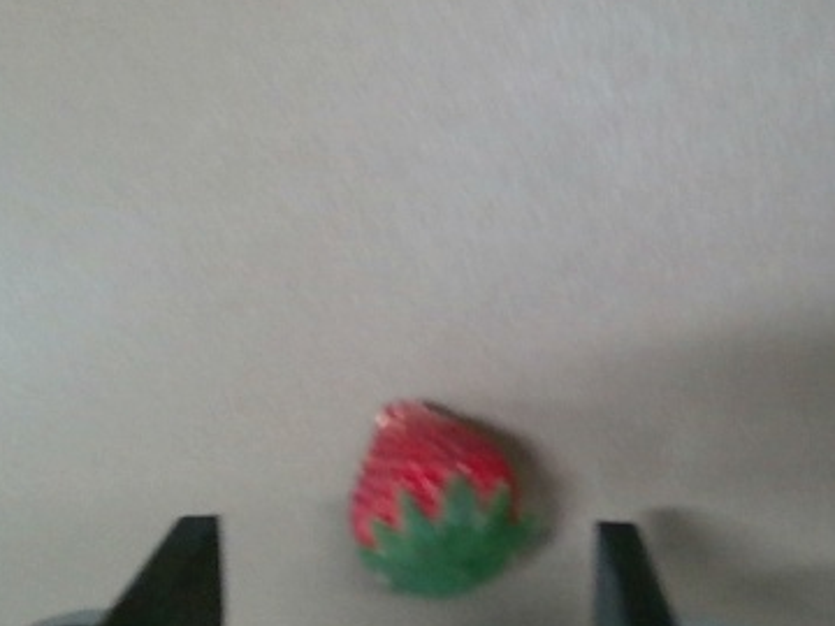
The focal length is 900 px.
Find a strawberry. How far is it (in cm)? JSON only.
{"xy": [437, 520], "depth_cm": 17.3}
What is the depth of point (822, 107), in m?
0.153
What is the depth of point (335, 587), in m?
0.193
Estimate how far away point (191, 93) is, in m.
0.202
